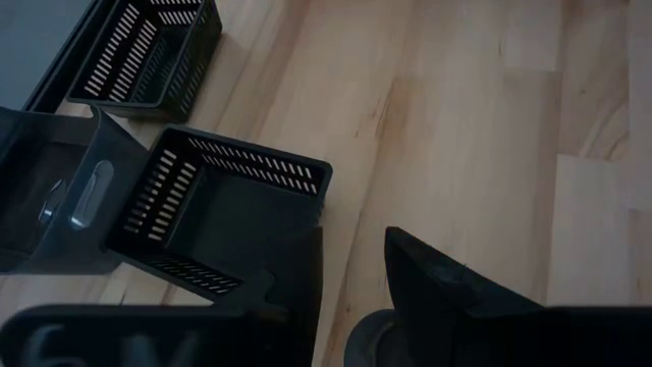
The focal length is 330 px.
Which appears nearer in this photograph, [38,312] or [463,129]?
[38,312]

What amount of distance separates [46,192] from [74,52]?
18.3cm

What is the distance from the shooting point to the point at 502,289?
6.6cm

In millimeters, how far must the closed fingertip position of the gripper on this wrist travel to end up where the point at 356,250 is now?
156

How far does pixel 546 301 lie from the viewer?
22.5 centimetres

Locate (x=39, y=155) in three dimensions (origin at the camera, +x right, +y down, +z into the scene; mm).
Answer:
(-324, -36, 366)

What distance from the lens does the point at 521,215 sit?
0.812 ft

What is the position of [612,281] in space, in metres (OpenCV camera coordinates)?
(0.194, 0.064, 0.222)

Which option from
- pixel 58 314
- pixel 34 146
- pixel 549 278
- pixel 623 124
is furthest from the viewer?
pixel 34 146

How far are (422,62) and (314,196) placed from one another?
0.165 metres

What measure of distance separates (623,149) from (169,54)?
458 mm

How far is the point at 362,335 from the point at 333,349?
0.92 inches

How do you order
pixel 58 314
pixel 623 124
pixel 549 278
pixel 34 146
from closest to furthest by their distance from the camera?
1. pixel 58 314
2. pixel 549 278
3. pixel 623 124
4. pixel 34 146

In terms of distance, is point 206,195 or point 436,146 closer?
point 436,146

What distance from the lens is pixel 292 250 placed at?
85 mm

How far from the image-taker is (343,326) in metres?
0.244

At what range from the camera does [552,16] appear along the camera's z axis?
304 millimetres

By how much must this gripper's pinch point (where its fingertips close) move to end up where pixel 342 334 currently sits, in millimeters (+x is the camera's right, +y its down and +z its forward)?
(1, 89, 133)

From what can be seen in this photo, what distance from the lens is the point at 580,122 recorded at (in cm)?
26.4

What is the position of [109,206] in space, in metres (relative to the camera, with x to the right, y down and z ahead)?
(-0.178, 0.016, 0.267)

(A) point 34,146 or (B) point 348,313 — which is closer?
(B) point 348,313

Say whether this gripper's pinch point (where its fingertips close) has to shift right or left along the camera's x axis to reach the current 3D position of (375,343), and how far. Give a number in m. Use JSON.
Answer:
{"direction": "right", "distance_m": 0.024}

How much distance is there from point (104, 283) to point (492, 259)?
0.327 metres

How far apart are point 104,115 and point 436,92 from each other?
0.926ft

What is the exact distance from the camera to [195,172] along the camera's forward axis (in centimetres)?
30.4

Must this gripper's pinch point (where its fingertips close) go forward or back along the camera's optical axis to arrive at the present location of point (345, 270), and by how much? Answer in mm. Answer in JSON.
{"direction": "forward", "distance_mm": 148}

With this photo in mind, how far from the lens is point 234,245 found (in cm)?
28.1
